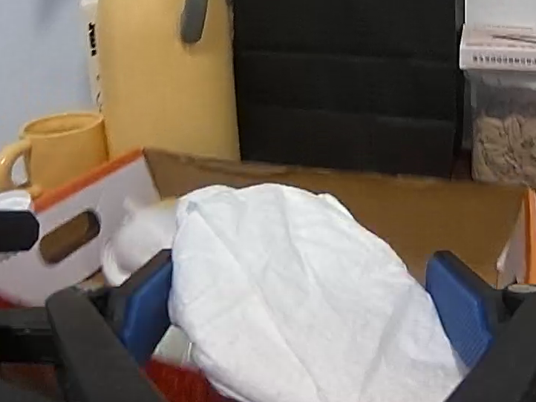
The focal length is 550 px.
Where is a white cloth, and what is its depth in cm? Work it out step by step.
Pixel: (299, 313)
Edge pixels: (173, 286), (437, 316)
Size in the image = √((437 - 173)² + (316 - 286)²) = 266 px
Actual size ≈ 6.2 cm
Distance from the camera = focal length × actual size / size in the image = 550 × 6.2 / 266 = 12.8 cm
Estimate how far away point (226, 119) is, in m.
0.550
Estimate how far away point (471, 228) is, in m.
0.383
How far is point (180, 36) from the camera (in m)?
0.490
